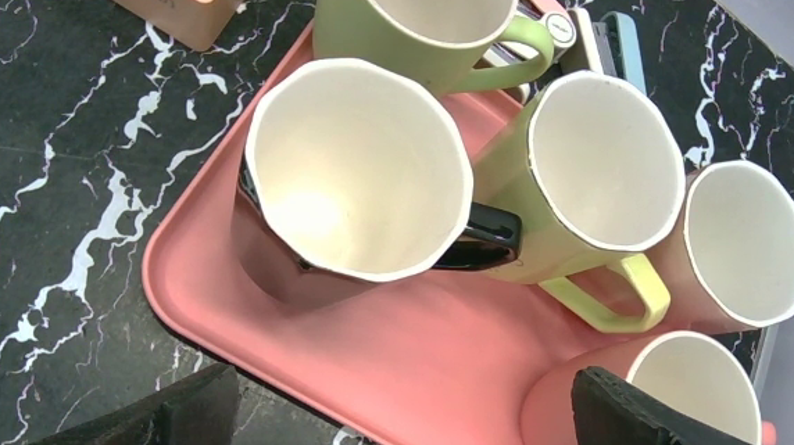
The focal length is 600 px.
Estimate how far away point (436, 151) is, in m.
0.235
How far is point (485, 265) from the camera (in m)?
0.267
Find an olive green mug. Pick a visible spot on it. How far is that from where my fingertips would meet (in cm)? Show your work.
Where the fingertips would meet: at (401, 378), depth ≈ 14.9 cm
Olive green mug: at (442, 22), depth ≈ 31.1 cm
Ahead = object depth − fingertip depth = 31.1 − 14.9 = 16.2 cm
Right of the fingertips ≈ 1.3 cm
Down from the fingertips ≈ -16.5 cm
Total distance = √(ahead² + right² + down²) = √(16.2² + 1.3² + (-16.5)²) = 23.2 cm
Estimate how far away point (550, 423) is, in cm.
31.3
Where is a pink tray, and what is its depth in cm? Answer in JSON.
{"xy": [417, 359], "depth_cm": 32.8}
